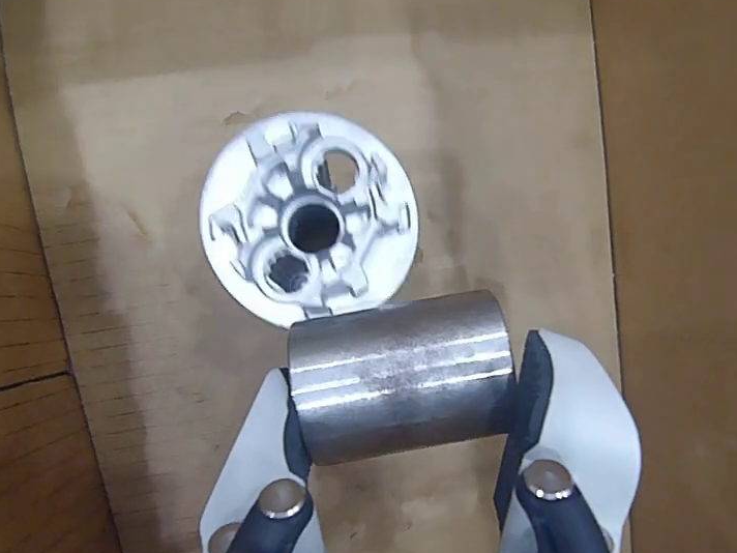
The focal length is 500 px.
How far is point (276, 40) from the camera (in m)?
0.172
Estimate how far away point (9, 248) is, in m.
0.154
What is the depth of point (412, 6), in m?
0.177
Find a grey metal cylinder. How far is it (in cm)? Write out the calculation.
Position in the image: (418, 374)
Endpoints: (292, 397), (512, 358)
Span in the image = √((512 - 292)² + (397 - 358)²) = 223 px
Real span ≈ 4.9 cm
Depth = focal length × real span / span in the image = 500 × 4.9 / 223 = 11.0 cm
